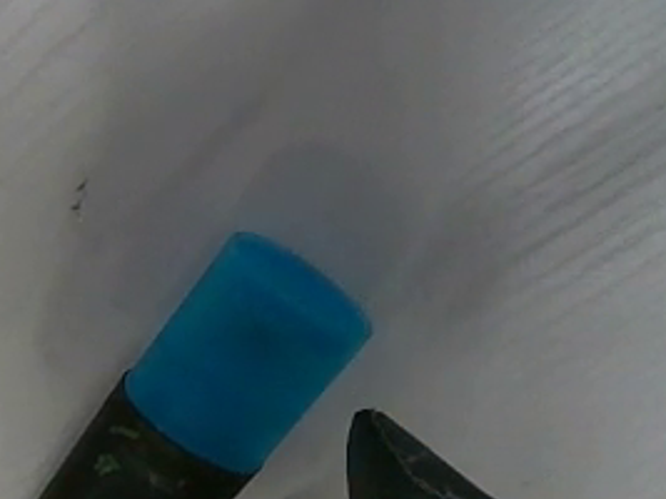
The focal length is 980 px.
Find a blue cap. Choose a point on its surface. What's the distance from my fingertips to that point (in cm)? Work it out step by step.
Where the fingertips would meet: at (163, 435), depth ≈ 14.9 cm
Blue cap: at (263, 330), depth ≈ 14.7 cm
Ahead = object depth - fingertip depth = 14.7 - 14.9 = -0.2 cm
Right of the fingertips ≈ 1.5 cm
Down from the fingertips ≈ -1.6 cm
Distance = sqrt(ahead^2 + right^2 + down^2) = sqrt((-0.2)^2 + 1.5^2 + (-1.6)^2) = 2.2 cm
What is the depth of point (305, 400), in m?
0.154
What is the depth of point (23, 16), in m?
0.146
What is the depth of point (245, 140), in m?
0.150
